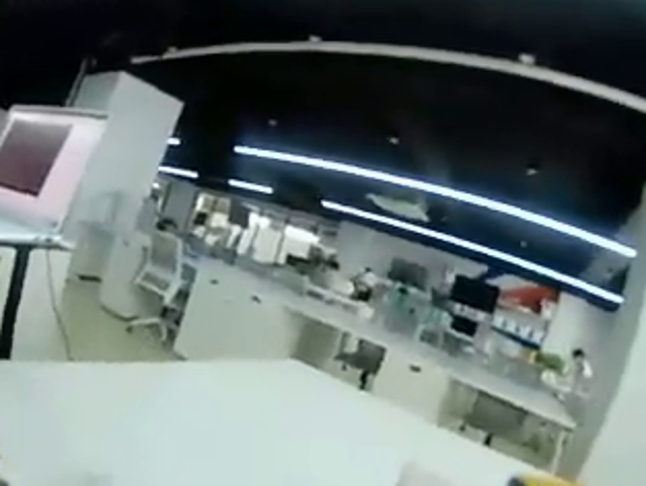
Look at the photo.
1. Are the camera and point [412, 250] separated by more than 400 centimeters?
yep
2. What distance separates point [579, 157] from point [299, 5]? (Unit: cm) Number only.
247
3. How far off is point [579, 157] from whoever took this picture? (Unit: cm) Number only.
310
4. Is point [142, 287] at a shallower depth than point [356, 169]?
yep
